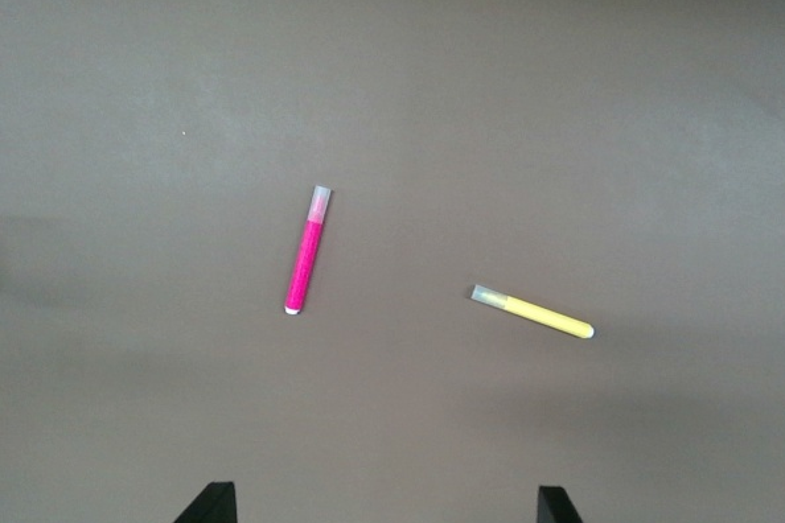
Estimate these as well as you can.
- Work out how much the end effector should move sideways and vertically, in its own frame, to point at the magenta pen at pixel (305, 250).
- 106 millimeters left and 80 millimeters up
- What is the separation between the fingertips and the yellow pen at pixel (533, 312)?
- about 388 millimeters
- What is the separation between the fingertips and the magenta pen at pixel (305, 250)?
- about 385 millimeters
